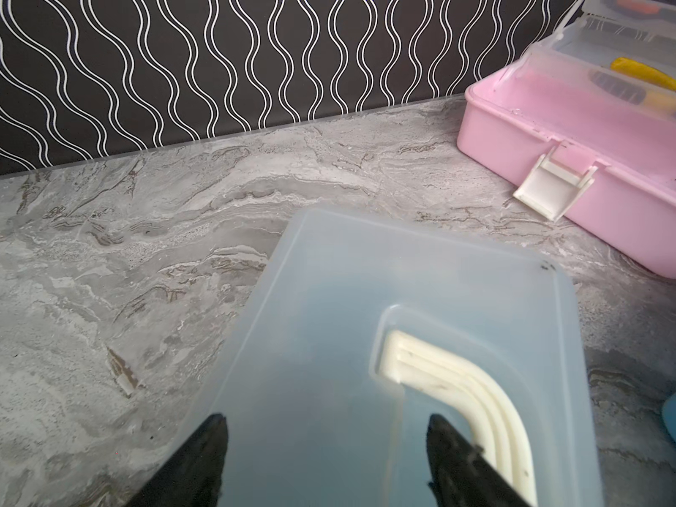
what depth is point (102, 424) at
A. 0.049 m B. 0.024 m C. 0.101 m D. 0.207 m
D
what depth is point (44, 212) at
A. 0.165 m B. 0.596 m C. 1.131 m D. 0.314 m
D
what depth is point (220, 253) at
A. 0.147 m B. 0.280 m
B
